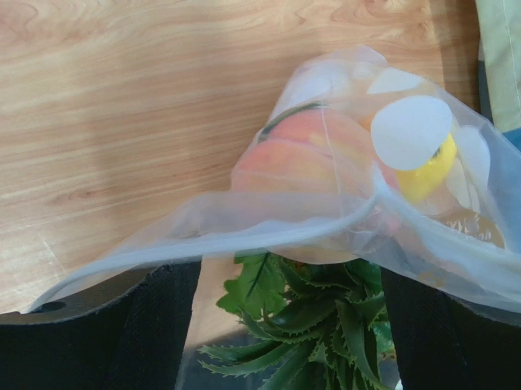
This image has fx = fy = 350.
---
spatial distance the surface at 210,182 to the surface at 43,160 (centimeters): 10.0
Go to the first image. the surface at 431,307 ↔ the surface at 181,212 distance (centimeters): 18.2
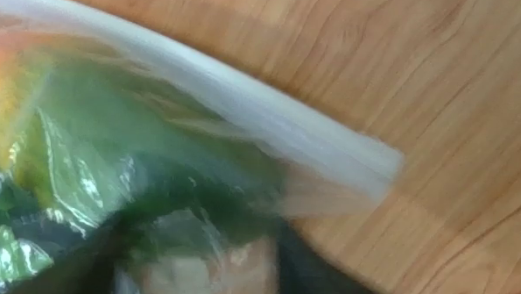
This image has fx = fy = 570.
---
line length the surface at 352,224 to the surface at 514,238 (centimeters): 4.4
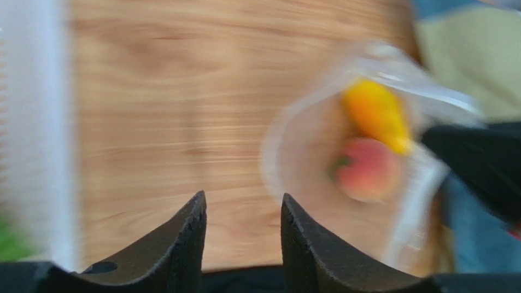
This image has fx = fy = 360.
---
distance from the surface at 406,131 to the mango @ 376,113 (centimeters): 4.2
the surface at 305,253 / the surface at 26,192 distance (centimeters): 28.5
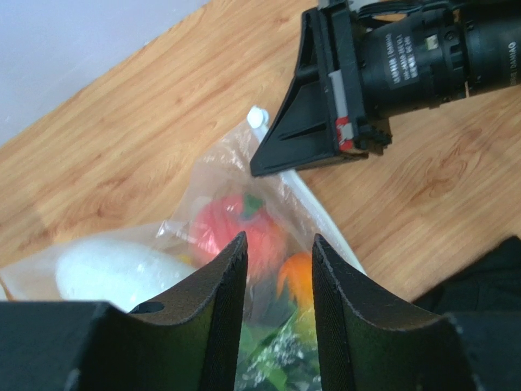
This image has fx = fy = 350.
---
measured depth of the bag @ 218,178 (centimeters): 33.8
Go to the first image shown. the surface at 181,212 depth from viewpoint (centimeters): 24.2
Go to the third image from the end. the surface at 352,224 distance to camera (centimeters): 17.4
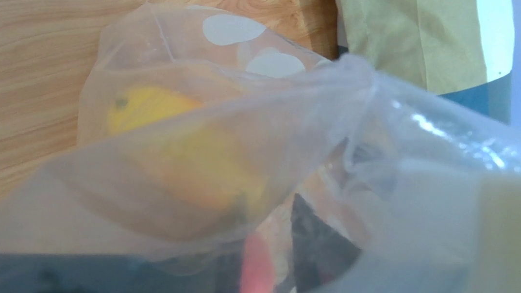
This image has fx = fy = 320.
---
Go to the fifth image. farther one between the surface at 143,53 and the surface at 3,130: surface at 143,53
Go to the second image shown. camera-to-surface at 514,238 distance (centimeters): 15.0
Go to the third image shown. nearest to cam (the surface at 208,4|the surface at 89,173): surface at 89,173
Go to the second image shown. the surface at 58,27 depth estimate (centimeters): 22.2
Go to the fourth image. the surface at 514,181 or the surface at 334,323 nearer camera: surface at 334,323
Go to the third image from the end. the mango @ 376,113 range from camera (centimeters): 44.1
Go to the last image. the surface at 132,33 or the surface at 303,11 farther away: surface at 303,11
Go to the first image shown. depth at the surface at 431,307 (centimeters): 8.9
